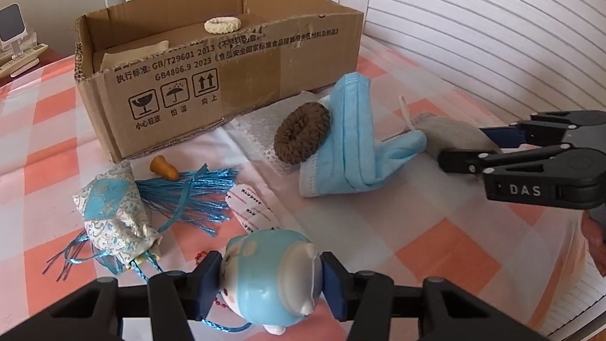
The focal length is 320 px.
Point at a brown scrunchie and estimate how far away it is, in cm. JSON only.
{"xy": [301, 138], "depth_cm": 20.3}
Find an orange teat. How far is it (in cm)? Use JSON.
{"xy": [163, 167], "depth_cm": 21.8}
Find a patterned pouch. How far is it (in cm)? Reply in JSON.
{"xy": [114, 212], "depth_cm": 17.2}
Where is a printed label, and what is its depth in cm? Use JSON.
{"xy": [251, 210], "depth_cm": 20.4}
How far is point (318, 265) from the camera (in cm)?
12.7
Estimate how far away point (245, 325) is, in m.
0.15
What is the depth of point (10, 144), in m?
0.25
